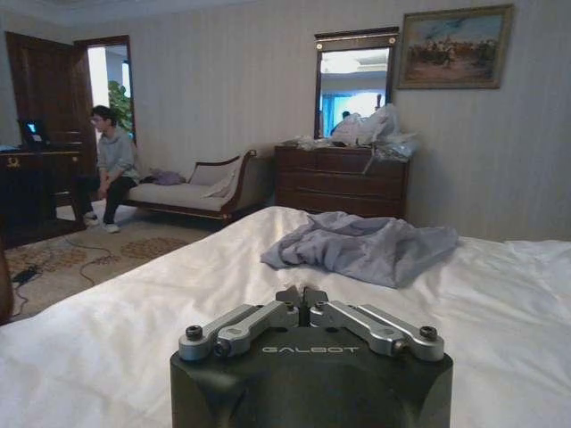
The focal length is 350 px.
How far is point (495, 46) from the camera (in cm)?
276.7
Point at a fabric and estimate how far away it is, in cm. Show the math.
Location: (381, 250)
Opposite edges: (287, 235), (438, 260)
Size in pixels = √((438 - 287)² + (260 - 235)²) = 153 px
Physical size ≈ 47.1 cm
Distance from the camera = focal length × physical size / size in pixels = 350 × 47.1 / 153 = 107.7 cm
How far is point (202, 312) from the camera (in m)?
0.702
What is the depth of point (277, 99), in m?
3.575
